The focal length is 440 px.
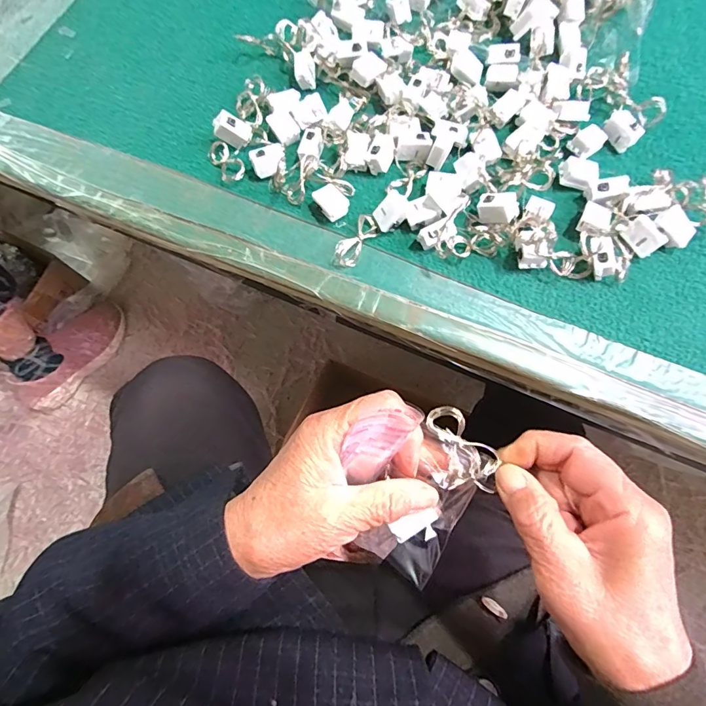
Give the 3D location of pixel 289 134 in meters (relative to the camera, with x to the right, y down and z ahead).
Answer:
(-0.054, -0.186, 0.371)

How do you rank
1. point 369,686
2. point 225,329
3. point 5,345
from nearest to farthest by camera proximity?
point 369,686, point 5,345, point 225,329

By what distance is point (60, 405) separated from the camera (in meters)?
0.92

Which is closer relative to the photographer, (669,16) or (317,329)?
(669,16)

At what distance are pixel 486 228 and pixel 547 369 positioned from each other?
0.388 ft

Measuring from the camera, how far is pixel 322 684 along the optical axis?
0.656ft

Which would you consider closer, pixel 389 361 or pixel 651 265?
pixel 651 265

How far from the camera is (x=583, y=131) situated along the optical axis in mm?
350

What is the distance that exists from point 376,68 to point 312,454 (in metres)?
0.33

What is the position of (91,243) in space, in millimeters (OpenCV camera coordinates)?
(-628, -263, 1048)

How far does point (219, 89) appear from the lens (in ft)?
1.31

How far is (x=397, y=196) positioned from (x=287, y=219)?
92mm

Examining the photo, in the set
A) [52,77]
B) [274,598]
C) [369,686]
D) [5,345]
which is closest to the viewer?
[369,686]

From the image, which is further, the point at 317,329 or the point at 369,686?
the point at 317,329

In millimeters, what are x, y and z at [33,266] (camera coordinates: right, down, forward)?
(-689, -186, 942)

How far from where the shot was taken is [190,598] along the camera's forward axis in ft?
0.72

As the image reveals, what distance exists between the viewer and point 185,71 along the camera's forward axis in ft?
1.33

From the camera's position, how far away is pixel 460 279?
0.34 m

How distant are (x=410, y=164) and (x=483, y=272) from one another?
11.2cm

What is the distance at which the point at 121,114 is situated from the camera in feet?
1.29

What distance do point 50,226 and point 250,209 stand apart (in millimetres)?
913

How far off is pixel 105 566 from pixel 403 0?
496 millimetres

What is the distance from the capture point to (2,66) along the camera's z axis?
42.1 cm
